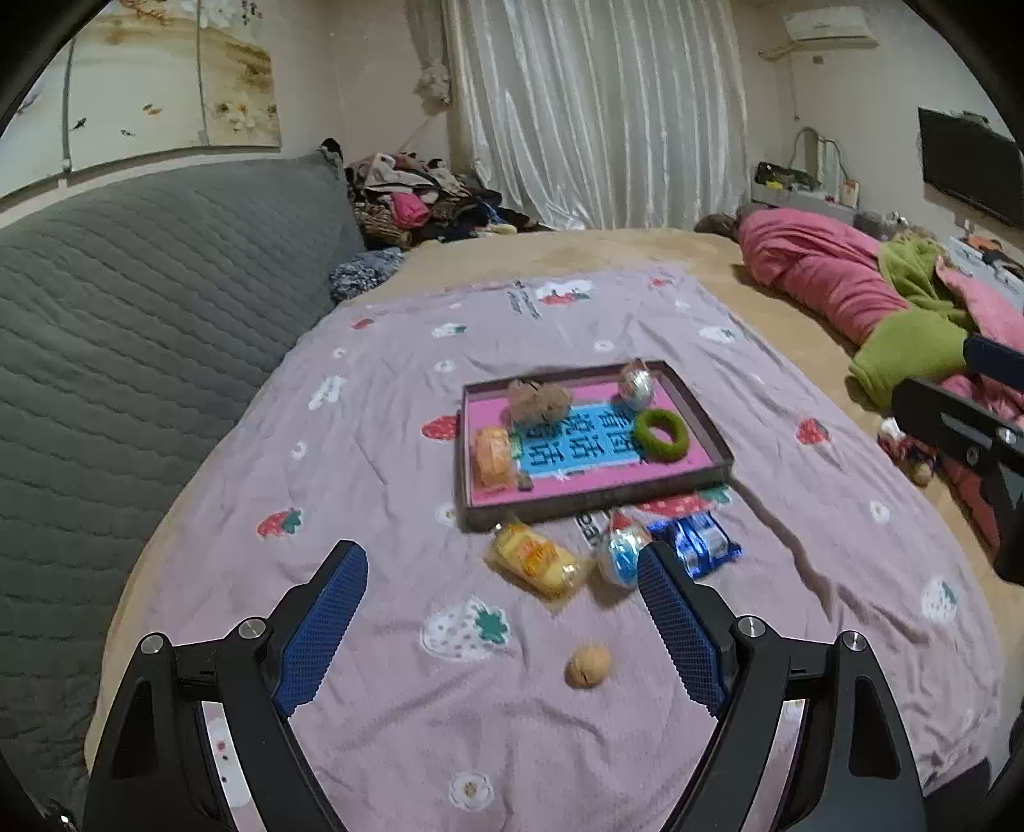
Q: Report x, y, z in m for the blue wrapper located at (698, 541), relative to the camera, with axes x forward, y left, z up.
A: (0.321, -0.175, -0.094)
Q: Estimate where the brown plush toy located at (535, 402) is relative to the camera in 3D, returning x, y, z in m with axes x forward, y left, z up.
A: (0.489, -0.037, 0.044)
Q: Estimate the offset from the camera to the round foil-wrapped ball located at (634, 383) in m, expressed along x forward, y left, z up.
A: (0.497, -0.169, 0.073)
